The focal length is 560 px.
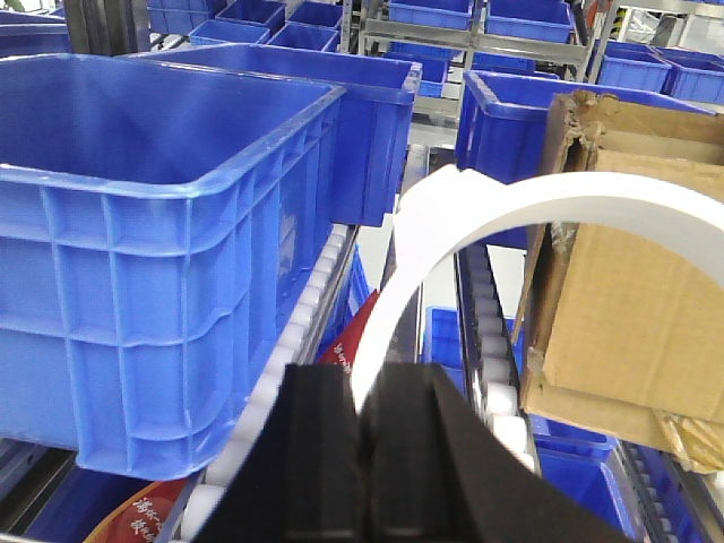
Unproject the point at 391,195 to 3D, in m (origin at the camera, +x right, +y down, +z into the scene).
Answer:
(0.040, -0.074, 0.698)

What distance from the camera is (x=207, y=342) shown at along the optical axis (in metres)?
0.29

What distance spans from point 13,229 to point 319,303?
0.31 meters

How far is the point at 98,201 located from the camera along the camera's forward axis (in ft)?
0.77

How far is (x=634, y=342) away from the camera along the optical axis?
1.150ft

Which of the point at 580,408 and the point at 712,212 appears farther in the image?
the point at 580,408

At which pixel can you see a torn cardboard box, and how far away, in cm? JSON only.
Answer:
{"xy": [622, 294], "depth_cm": 34.3}

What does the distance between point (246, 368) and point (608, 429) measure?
0.25 metres

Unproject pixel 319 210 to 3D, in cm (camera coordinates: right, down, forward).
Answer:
(-4.3, -4.5, 57.6)

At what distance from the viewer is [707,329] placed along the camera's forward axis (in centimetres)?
33.9

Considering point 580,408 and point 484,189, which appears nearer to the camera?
point 484,189

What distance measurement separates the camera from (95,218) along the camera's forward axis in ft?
0.78

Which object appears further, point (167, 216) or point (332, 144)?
point (332, 144)

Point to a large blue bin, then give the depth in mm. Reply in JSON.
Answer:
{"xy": [160, 216], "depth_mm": 237}

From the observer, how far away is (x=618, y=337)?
1.155 feet

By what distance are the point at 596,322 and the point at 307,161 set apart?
0.26 meters

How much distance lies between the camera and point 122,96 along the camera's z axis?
0.63m

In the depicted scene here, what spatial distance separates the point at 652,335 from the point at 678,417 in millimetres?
63

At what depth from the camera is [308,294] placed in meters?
0.52

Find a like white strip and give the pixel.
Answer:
(453, 216)
